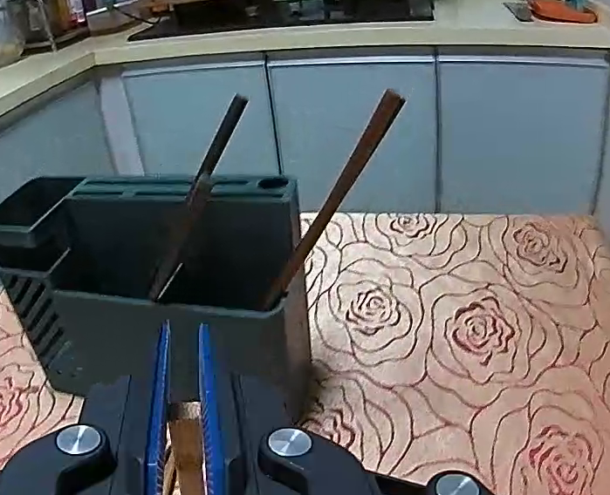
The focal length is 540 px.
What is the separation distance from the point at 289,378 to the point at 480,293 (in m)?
0.223

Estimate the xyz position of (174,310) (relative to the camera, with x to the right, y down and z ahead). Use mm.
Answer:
(-78, 38, 315)

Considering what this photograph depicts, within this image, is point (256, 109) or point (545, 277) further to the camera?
point (256, 109)

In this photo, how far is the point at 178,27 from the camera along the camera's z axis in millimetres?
1253

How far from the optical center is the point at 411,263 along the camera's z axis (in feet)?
1.733

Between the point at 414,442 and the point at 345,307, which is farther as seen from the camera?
the point at 345,307

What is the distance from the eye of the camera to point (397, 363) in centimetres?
41.7

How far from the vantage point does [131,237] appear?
346 mm

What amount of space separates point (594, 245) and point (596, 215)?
0.713 m

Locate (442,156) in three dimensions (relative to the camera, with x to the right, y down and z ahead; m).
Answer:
(0.309, -0.193, 1.149)

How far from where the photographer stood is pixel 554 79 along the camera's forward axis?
0.995 metres

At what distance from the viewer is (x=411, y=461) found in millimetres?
339

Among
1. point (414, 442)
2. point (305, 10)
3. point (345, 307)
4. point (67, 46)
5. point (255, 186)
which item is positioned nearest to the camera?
point (255, 186)

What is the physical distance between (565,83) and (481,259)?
69.1cm

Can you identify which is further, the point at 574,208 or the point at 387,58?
the point at 574,208

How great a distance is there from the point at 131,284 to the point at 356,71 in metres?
0.855

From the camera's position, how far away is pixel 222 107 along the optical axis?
1196 millimetres

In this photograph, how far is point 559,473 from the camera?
0.311 meters

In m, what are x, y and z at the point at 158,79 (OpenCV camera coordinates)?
(-0.338, -0.397, 1.191)

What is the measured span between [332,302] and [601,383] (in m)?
0.250

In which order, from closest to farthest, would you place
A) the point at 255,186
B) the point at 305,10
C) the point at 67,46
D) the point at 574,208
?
1. the point at 255,186
2. the point at 574,208
3. the point at 305,10
4. the point at 67,46

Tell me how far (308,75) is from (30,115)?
60.6 centimetres

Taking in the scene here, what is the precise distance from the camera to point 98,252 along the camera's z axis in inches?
14.13
